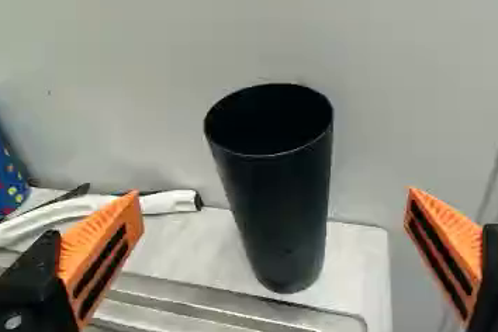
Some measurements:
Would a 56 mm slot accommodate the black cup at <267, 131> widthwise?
No.

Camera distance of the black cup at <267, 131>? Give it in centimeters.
Roughly 27.9 cm.

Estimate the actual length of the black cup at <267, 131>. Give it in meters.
Roughly 0.173 m.

